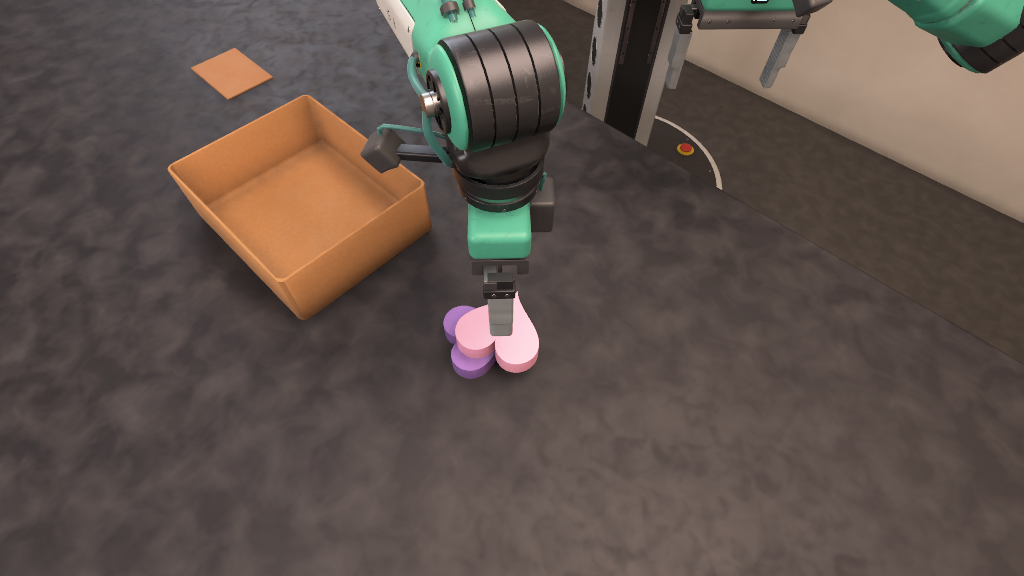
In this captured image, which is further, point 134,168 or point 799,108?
point 799,108

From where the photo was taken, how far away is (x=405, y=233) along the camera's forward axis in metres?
0.712

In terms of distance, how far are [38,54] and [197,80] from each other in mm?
327

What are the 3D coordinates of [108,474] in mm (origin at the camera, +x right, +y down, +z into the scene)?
(-428, 198, 563)

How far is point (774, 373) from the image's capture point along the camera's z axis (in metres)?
0.637

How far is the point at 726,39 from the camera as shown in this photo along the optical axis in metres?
2.057

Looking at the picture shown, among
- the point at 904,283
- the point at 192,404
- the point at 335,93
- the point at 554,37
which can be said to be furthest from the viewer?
the point at 554,37

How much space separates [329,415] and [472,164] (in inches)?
14.78

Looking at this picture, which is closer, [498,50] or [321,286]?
[498,50]

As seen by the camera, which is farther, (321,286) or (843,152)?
(843,152)

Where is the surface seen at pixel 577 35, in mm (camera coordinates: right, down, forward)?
(288, -1108, 2326)

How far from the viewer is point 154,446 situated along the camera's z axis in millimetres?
580

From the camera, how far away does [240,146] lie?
75.4 cm

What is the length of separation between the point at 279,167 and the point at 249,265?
7.80 inches

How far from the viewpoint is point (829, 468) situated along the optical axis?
0.574m

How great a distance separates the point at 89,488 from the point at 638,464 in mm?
580

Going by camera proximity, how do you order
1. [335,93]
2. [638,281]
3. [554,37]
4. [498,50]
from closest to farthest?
[498,50], [638,281], [335,93], [554,37]

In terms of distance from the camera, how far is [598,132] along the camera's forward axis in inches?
34.59

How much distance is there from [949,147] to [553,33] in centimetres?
153.8

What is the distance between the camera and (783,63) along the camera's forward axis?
637 mm

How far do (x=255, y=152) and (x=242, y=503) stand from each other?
1.607ft

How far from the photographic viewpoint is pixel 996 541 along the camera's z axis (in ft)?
1.755

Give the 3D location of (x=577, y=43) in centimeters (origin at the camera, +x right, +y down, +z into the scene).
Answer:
(28.3, -105.7, 229.1)
